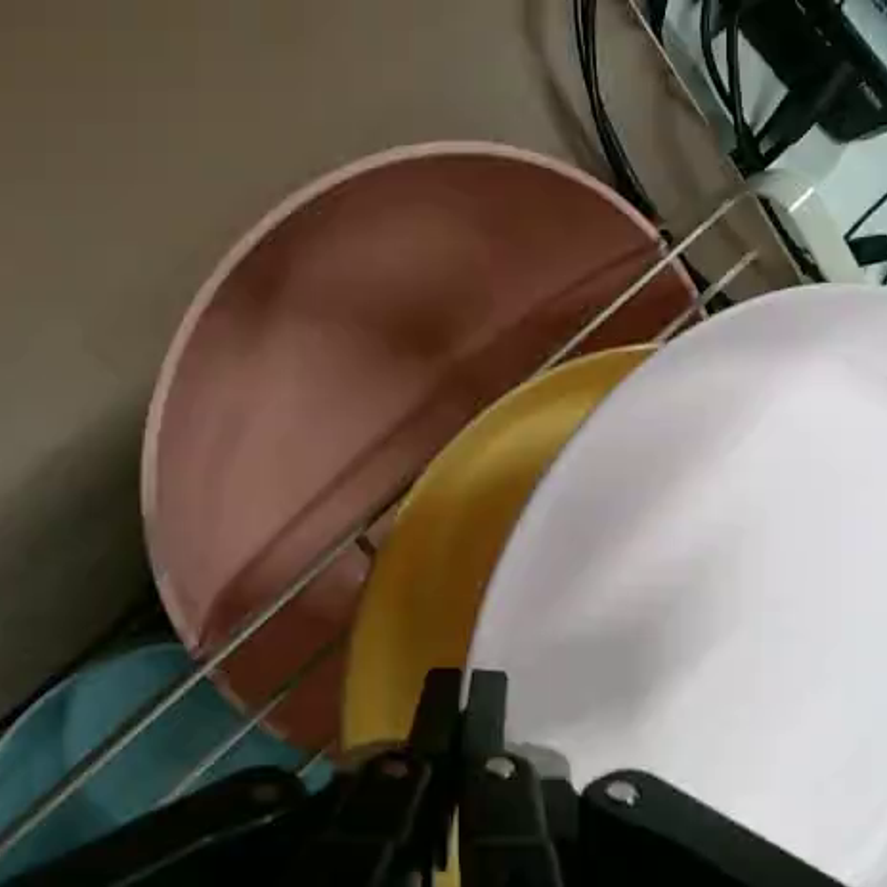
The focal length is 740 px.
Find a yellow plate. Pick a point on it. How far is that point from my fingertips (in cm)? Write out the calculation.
Where the fingertips would meet: at (468, 710), depth ~ 15.6 cm
Yellow plate: at (450, 519), depth ~ 18.9 cm
Forward = object depth - fingertip depth = 18.9 - 15.6 = 3.3 cm
Right of the fingertips ~ -0.6 cm
Down from the fingertips ~ -3.8 cm
Straight-line distance = sqrt(forward**2 + right**2 + down**2) = sqrt(3.3**2 + (-0.6)**2 + (-3.8)**2) = 5.1 cm
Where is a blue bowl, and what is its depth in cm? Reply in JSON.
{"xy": [108, 700], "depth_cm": 26.8}
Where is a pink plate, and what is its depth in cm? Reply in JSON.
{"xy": [792, 595], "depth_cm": 19.3}
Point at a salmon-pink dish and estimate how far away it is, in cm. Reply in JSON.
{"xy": [373, 366], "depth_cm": 31.9}
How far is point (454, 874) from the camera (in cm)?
16.3
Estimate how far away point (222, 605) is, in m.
0.245
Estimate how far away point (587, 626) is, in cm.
17.0
